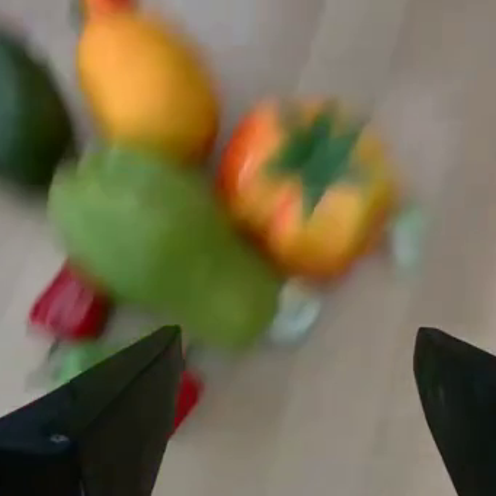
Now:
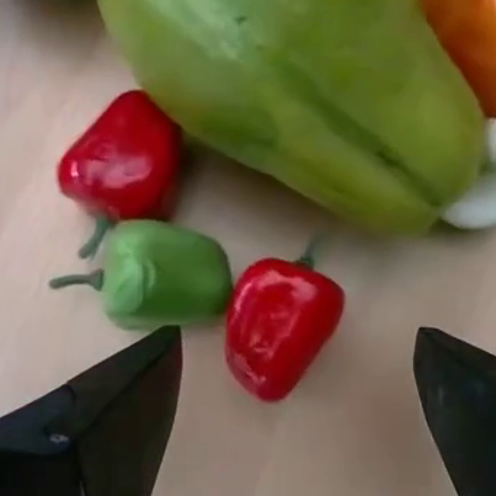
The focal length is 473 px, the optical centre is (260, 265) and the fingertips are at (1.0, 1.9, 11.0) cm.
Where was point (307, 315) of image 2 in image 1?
[182, 394]
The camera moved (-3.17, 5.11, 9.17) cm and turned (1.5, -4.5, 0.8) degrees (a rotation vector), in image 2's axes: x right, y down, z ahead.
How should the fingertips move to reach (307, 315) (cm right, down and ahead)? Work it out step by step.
In image 1: (182, 394)
Lens distortion: small
Without the rotation = (182, 394) rotated by (-1.5, 4.5, -0.8) degrees = (221, 407)
Parallax in y = 407 - 315 = 92 px
Pixels from centre = 407 - 265 = 142 px
Depth = (focal length · move down - pixels from centre · move ahead) / parallax = (473 · 5.11 - 142 · 9.17) / 92 = (2417.03 - 1302.14) / 92 = 1114.89 / 92 = 12.1 cm
Right of the camera = (x - centre x) · depth / focal length = (307 - 260) · 12.1 / 473 = 1.2 cm
Down from the camera = (y - centre y) · depth / focal length = (315 - 265) · 12.1 / 473 = 1.3 cm
Offset = (right, down, depth) - fingertips = (1.2, 1.3, 12.1) - (1.0, 1.9, 11.0) = (0.2, -0.6, 1.1) cm
Between the fingers? maybe
